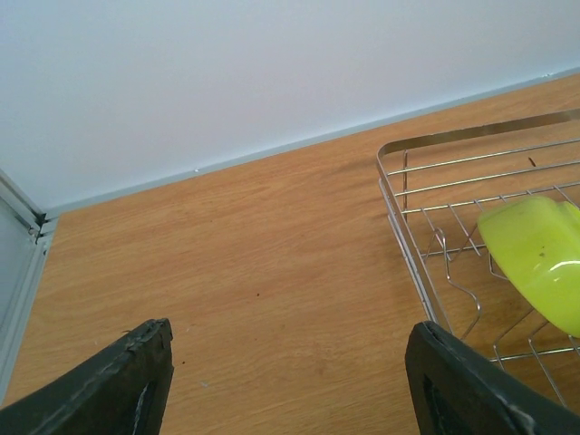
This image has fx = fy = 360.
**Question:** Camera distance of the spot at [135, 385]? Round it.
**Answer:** 7 cm.

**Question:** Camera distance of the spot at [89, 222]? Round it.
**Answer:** 51 cm.

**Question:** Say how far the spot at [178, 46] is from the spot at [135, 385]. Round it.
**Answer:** 45 cm.

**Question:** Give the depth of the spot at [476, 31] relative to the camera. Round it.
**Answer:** 51 cm.

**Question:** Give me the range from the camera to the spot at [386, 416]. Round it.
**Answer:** 29 cm.

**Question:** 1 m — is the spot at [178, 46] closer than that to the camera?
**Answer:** Yes.

